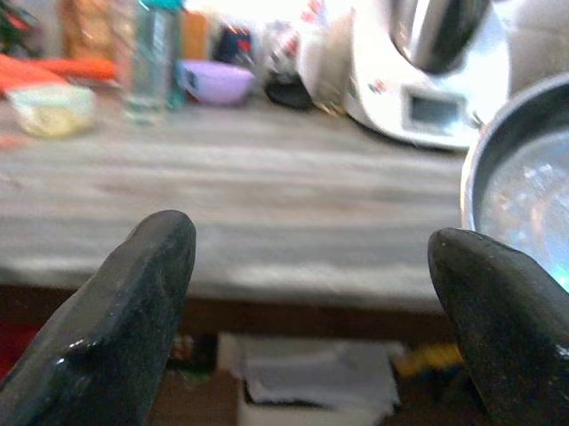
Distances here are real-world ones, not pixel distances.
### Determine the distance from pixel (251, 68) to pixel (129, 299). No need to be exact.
Roughly 778 mm

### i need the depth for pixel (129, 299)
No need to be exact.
Roughly 63 mm

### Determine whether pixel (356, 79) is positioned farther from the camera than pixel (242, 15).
Nope

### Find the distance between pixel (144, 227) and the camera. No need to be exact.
Roughly 88 mm

